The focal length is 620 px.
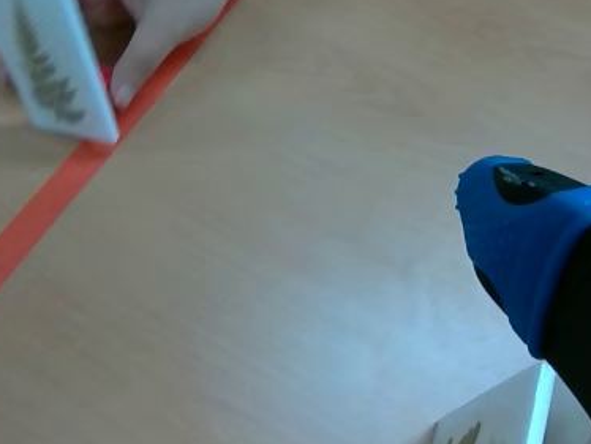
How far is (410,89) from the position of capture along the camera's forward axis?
0.432 metres

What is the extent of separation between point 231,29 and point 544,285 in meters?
0.375

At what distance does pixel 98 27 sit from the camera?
405 mm

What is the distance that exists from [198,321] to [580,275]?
0.261 m

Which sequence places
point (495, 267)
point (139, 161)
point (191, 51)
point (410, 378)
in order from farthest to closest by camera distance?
point (191, 51)
point (139, 161)
point (410, 378)
point (495, 267)

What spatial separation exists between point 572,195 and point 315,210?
284 millimetres

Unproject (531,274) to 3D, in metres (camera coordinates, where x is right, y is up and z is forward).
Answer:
(0.036, -0.008, 0.097)

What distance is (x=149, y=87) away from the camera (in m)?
0.394

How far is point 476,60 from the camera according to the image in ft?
1.496

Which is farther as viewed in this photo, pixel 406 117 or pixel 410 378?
pixel 406 117

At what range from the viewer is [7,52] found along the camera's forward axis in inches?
12.33

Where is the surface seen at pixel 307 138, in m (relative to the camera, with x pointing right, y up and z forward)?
(0.007, 0.054, 0.397)

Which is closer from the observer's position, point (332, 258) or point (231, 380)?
point (231, 380)

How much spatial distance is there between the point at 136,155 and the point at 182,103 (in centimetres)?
4.9

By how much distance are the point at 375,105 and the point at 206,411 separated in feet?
0.743

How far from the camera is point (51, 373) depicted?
0.997 ft

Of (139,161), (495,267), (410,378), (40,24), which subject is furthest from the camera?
(139,161)

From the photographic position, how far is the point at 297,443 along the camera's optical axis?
1.024 ft

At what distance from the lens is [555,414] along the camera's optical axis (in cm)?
32.8

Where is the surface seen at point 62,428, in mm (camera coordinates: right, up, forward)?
(-110, -97, 294)

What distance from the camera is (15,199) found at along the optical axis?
34.2cm

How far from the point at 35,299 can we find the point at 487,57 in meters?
0.352

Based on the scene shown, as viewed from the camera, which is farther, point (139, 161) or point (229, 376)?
point (139, 161)
